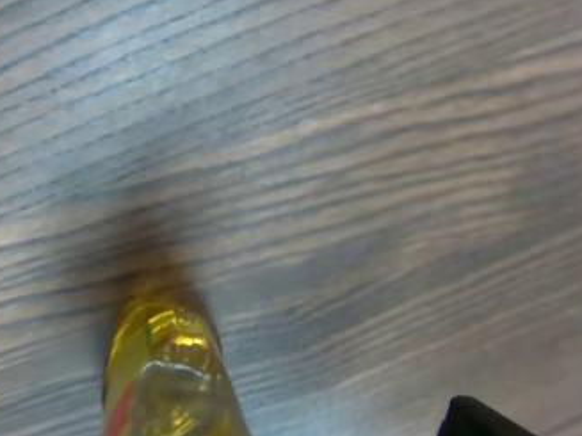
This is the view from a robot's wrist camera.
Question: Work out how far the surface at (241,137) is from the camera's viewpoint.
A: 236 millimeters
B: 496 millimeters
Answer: A

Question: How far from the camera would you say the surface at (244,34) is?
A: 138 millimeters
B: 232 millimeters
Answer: B

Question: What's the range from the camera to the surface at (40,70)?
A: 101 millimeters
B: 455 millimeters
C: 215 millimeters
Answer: C

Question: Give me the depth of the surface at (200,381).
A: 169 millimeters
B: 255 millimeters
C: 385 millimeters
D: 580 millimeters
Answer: A

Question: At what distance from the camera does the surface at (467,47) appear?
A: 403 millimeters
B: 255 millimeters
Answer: B

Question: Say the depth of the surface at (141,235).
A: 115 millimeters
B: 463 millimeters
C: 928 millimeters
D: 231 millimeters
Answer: D

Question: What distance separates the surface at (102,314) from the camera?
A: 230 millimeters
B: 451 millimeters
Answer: A

